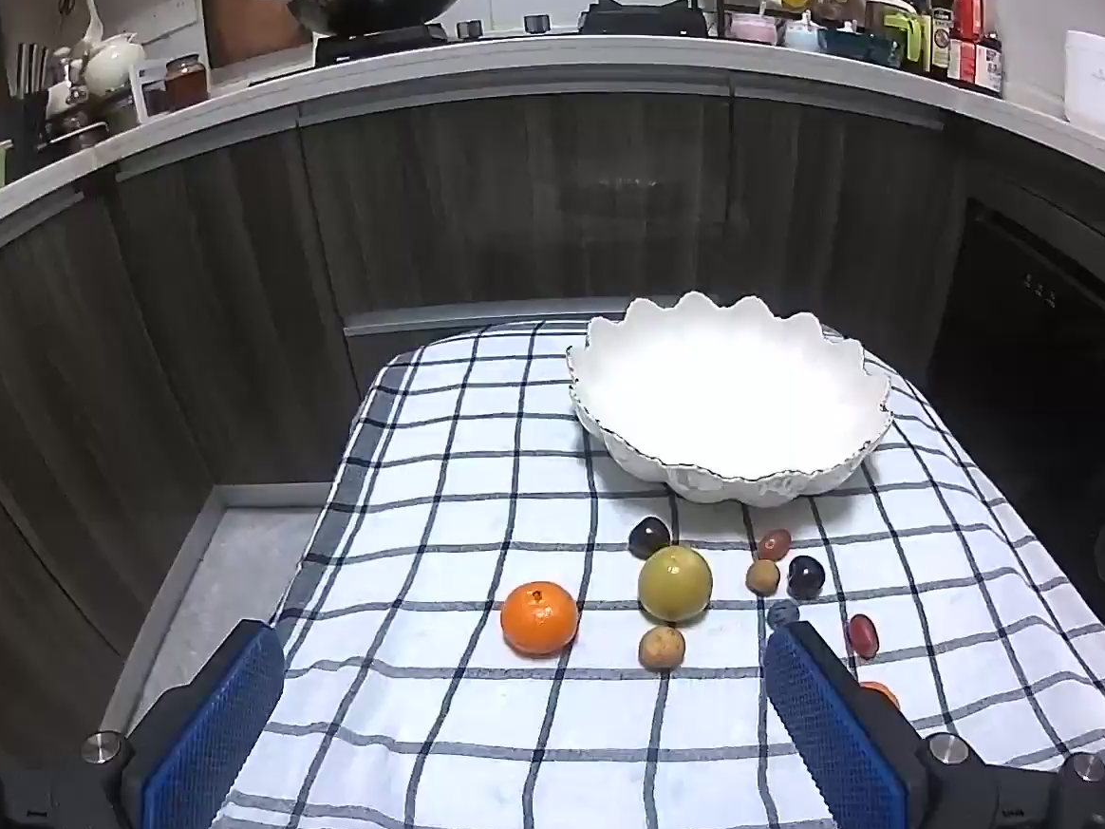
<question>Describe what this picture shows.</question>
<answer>An open gripper with blue pads reaches over a table in a kitchen, where assorted small fruits and an empty white scalloped bowl sit on a checked cloth.</answer>
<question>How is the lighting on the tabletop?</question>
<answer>Bright, with the white areas washed out</answer>
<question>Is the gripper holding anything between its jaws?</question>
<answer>No, the jaws are open and nothing is held between them.</answer>
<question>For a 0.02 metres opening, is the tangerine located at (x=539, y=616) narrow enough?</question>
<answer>no</answer>
